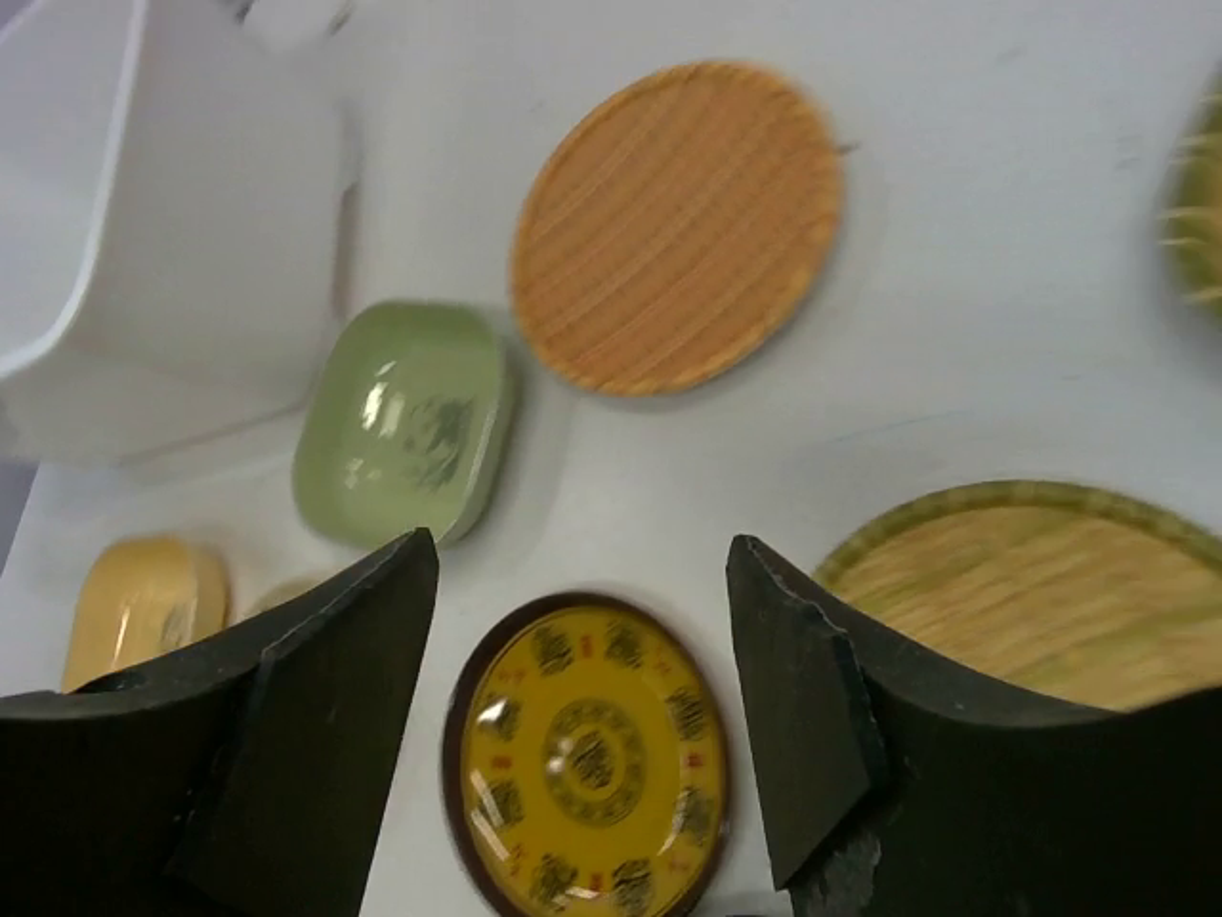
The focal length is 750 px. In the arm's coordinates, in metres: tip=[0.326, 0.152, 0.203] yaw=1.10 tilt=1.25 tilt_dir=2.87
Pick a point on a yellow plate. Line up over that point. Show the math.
Yellow plate: pixel (583, 746)
Spot straight below the gripper: (828, 634)
Error right in the picture ≈ -0.115 m
Error up in the picture ≈ -0.046 m
Picture right, in the arm's axes = (cos(yaw), sin(yaw)) = (cos(1.10), sin(1.10)) = (0.454, 0.891)
Picture up, in the arm's axes = (-sin(yaw), cos(yaw)) = (-0.891, 0.454)
Move = error right · picture right + error up · picture up = -0.115 · (0.454, 0.891) + (-0.046) · (-0.891, 0.454) = (-0.011, -0.123) m
Target = tip + move = (0.326, 0.152) + (-0.011, -0.123) = (0.315, 0.029) m
Distance to move = √((-0.011)² + (-0.123)²) = 0.123 m
Already lined up (within 0.02 m)? 0.123 ≥ 0.02, so no
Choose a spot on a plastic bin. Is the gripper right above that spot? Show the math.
Plastic bin: pixel (176, 176)
Spot straight below the gripper: (828, 634)
Error right in the picture ≈ -0.283 m
Error up in the picture ≈ 0.232 m
Picture right, in the arm's axes = (cos(yaw), sin(yaw)) = (cos(1.10), sin(1.10)) = (0.454, 0.891)
Picture up, in the arm's axes = (-sin(yaw), cos(yaw)) = (-0.891, 0.454)
Move = error right · picture right + error up · picture up = -0.283 · (0.454, 0.891) + 0.232 · (-0.891, 0.454) = (-0.335, -0.147) m
Target = tip + move = (0.326, 0.152) + (-0.335, -0.147) = (-0.009, 0.005) m
Distance to move = √((-0.335)² + (-0.147)²) = 0.366 m
Lined up (within 0.02 m)? 0.366 ≥ 0.02, so no
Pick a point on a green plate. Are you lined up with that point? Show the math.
Green plate: pixel (401, 444)
Spot straight below the gripper: (828, 634)
Error right in the picture ≈ -0.245 m
Error up in the picture ≈ 0.121 m
Picture right, in the arm's axes = (cos(yaw), sin(yaw)) = (cos(1.10), sin(1.10)) = (0.454, 0.891)
Picture up, in the arm's axes = (-sin(yaw), cos(yaw)) = (-0.891, 0.454)
Move = error right · picture right + error up · picture up = -0.245 · (0.454, 0.891) + 0.121 · (-0.891, 0.454) = (-0.219, -0.163) m
Target = tip + move = (0.326, 0.152) + (-0.219, -0.163) = (0.107, -0.011) m
Distance to move = √((-0.219)² + (-0.163)²) = 0.273 m
Lined up (within 0.02 m)? 0.273 ≥ 0.02, so no
